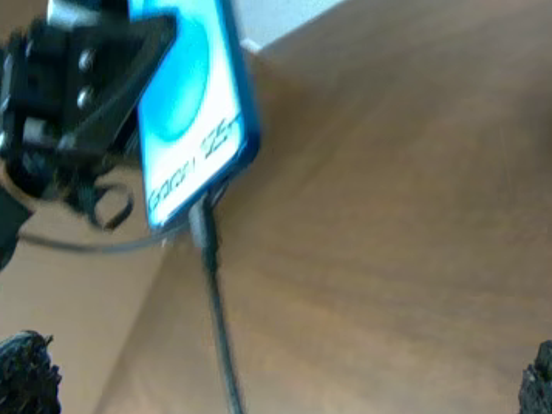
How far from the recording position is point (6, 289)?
2.774 ft

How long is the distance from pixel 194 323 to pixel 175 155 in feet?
1.707

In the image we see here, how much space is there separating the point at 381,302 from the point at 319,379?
8.4 cm

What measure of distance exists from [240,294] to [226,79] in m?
0.453

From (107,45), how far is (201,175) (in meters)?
0.099

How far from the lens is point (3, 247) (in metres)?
0.313

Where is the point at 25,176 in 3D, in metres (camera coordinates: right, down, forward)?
(-0.156, -0.019, 0.318)

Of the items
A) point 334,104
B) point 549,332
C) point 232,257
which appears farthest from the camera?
point 232,257

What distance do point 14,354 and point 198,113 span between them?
11.9 cm

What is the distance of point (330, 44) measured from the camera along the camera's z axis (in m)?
0.698

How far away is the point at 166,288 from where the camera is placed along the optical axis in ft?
2.810

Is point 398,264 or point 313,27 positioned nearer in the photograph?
point 398,264

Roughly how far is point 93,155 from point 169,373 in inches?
19.56

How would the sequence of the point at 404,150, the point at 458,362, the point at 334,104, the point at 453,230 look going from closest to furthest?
the point at 458,362 → the point at 453,230 → the point at 404,150 → the point at 334,104

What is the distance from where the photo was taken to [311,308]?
1.527 feet

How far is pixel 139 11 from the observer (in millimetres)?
245

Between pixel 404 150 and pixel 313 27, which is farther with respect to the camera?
pixel 313 27

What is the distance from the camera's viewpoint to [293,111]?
71.0 cm

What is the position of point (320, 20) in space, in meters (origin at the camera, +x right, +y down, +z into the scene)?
(0.071, -0.296, 0.777)

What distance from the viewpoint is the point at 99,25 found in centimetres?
23.6

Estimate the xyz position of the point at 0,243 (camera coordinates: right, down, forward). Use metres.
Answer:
(-0.165, 0.021, 0.309)

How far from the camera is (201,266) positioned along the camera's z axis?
0.755 metres

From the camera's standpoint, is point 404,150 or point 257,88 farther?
point 257,88
